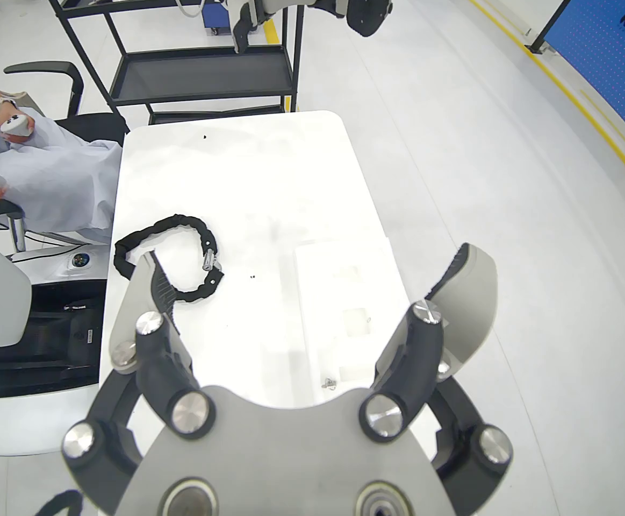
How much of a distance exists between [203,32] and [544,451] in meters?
3.225

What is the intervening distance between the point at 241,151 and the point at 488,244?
4.352ft

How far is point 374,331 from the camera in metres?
0.489

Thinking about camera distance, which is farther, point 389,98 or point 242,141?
point 389,98

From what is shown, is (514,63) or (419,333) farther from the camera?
(514,63)

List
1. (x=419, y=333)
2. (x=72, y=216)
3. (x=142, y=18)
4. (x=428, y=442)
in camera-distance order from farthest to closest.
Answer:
(x=142, y=18) → (x=72, y=216) → (x=428, y=442) → (x=419, y=333)

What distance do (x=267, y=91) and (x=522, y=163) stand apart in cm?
166.6

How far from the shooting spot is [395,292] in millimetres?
517

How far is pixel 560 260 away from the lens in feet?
4.517

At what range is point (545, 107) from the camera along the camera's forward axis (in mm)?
1898

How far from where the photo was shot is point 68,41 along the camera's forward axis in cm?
162.6

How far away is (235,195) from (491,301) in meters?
0.580

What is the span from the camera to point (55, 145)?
0.579m

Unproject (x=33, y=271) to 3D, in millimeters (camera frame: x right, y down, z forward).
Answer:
(-851, 48, 692)

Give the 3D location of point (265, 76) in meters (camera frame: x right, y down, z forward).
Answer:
(-0.212, -0.804, 1.062)

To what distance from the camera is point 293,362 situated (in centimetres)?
48.1

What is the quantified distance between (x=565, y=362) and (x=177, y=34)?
3196 mm

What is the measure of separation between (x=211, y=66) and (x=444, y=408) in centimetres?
142.0

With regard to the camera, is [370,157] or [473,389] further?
[370,157]

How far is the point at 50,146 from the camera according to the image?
57.2 centimetres

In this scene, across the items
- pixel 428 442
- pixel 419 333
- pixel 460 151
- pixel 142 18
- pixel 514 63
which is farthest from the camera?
pixel 514 63

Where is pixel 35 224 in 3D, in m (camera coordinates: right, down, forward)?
(-0.736, -0.085, 0.596)

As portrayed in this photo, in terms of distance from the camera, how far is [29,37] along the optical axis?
5.297 feet
